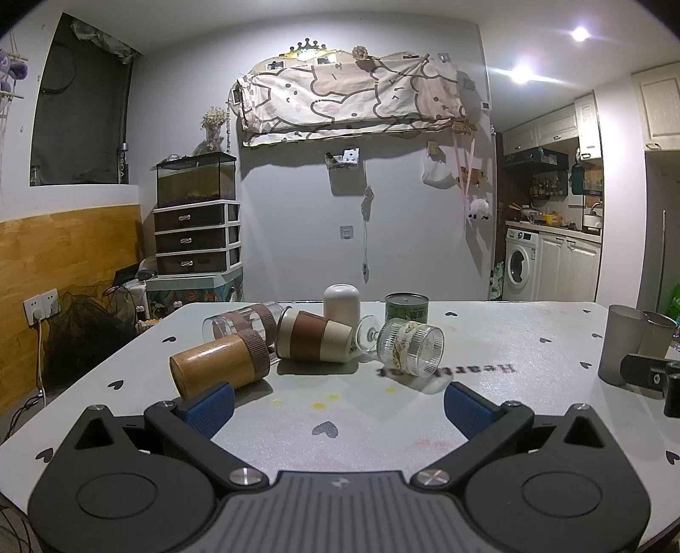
Determine whether the white table at pixel (488,340) is positioned farther from the camera than the brown-and-cream cup at pixel (312,335). Answer: yes
Camera-to-bamboo cup at pixel (219,365) range? A rough figure will do. Answer: 36 centimeters
Camera distance of the fish tank at pixel (195,183)? A rough figure will do. Answer: 111 centimeters
What distance separates point (92,320) from the camera? A rough figure will do. Answer: 77 centimeters
Camera-to-green tin at pixel (407,306) range? A rough figure will do. Answer: 49 centimeters
Estimate depth: point (525,209). A rough figure will do. Answer: 283 centimeters
In the actual world, the bamboo cup at pixel (219,365) is how far from point (525,209)? A rough figure will do. Answer: 344 centimeters
